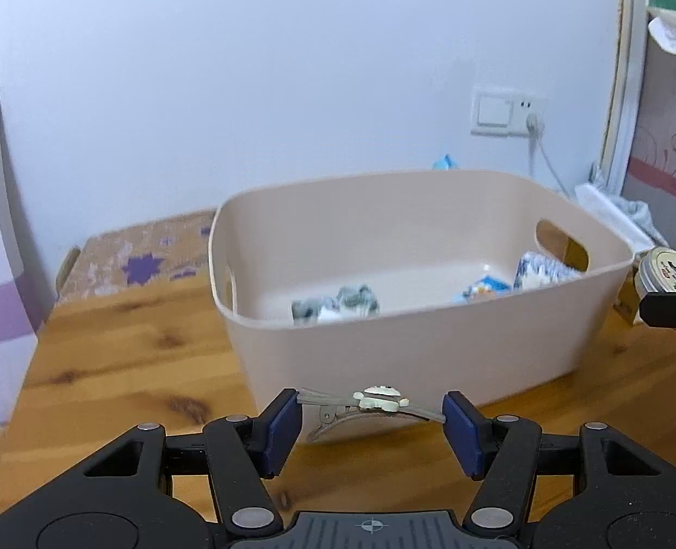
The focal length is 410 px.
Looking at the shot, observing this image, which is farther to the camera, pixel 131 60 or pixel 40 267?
pixel 40 267

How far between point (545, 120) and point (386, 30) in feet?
1.275

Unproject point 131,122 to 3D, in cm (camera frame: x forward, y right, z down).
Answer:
(52.4, -31.2, -23.1)

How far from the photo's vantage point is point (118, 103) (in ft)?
1.643

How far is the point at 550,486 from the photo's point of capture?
0.215m

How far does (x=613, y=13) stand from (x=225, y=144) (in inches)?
33.95

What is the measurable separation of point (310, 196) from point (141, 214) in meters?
0.378

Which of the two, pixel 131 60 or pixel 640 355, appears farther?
pixel 131 60

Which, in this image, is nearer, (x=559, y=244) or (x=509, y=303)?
(x=509, y=303)

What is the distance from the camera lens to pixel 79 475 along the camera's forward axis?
0.064 m

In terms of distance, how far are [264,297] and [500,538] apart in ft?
1.154

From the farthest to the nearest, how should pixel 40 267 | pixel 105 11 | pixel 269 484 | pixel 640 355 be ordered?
pixel 40 267
pixel 105 11
pixel 640 355
pixel 269 484

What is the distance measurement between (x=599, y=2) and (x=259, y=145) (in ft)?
2.539

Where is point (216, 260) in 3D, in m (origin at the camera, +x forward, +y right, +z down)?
(0.259, -0.080, -0.010)

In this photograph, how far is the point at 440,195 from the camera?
39.3 cm

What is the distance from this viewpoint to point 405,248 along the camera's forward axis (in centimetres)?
41.2

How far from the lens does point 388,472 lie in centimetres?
24.1

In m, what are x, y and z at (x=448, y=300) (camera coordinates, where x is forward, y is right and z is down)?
(0.393, 0.110, 0.026)

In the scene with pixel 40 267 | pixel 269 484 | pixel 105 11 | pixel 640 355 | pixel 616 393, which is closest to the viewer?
pixel 269 484

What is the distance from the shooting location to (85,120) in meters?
0.495

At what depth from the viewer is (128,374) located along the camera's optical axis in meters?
0.324

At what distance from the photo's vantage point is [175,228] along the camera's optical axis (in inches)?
22.78

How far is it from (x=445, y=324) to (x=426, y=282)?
218 millimetres
